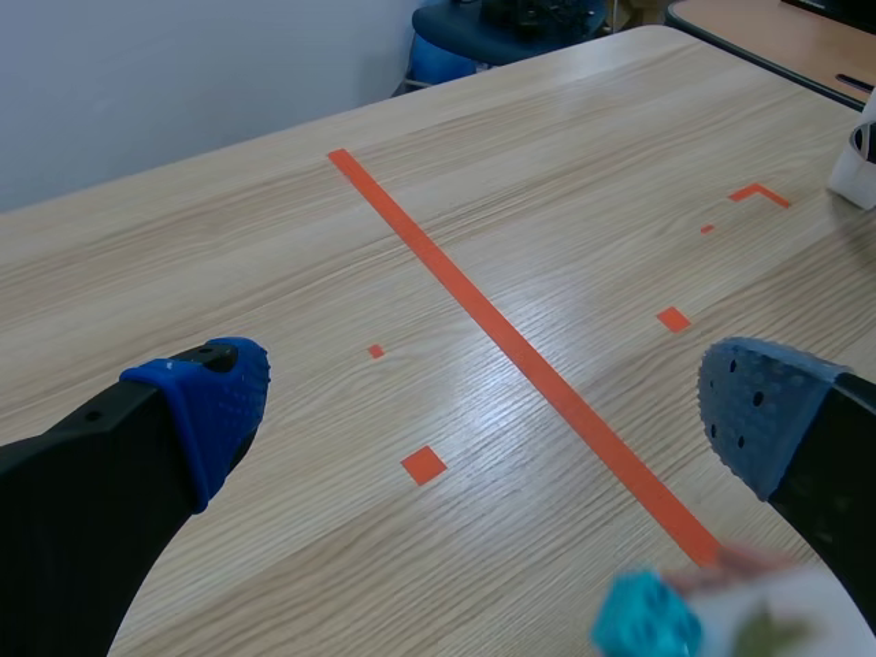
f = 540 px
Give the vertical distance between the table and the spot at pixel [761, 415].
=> 21.1 centimeters
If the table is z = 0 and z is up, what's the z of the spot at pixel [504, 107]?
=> 0.0 centimeters
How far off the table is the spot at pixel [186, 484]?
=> 20.3 centimeters
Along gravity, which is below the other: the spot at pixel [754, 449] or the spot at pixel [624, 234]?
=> the spot at pixel [624, 234]
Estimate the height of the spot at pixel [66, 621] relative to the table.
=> 21.7 centimeters
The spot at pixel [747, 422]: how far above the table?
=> 20.7 centimeters
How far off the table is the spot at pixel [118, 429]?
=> 22.4 centimeters
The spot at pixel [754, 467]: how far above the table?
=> 20.4 centimeters
